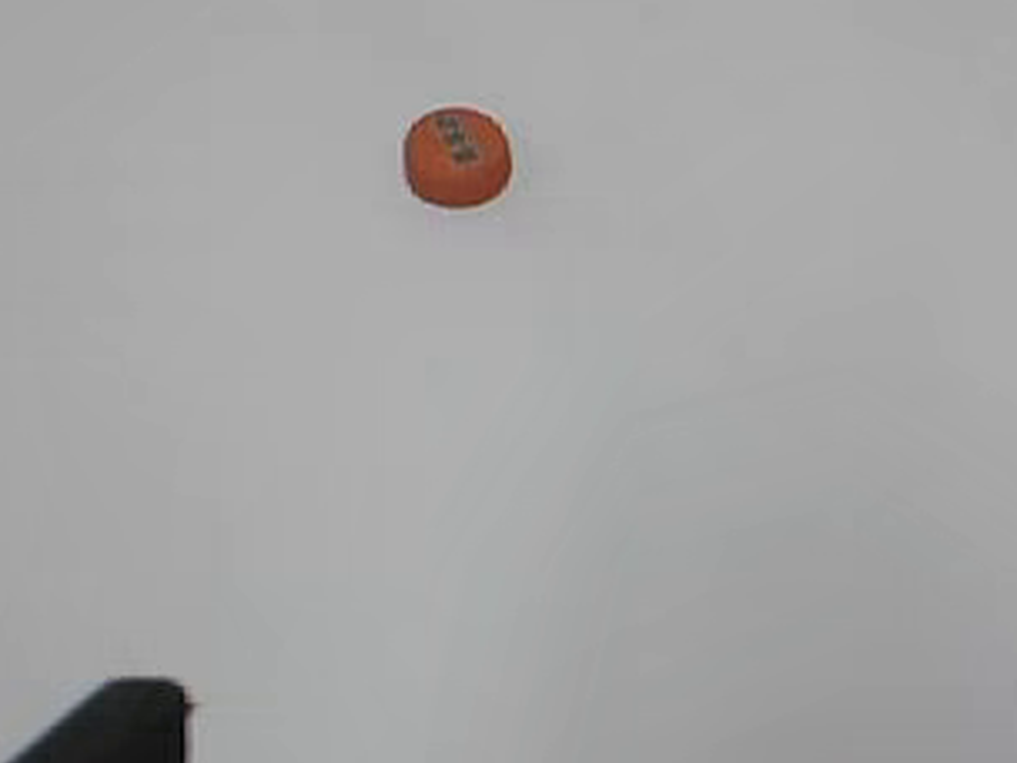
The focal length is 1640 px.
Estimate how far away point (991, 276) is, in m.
0.449
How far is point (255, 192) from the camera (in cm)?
45.9
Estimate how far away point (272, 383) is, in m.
0.420
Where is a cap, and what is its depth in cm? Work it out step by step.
Location: (453, 158)
Edges: (403, 158), (510, 158)
Size in pixels = 510 − 403 = 107 px
Actual size ≈ 3.0 cm
Depth = focal length × actual size ÷ size in pixels = 1640 × 3.0 ÷ 107 = 46.0 cm
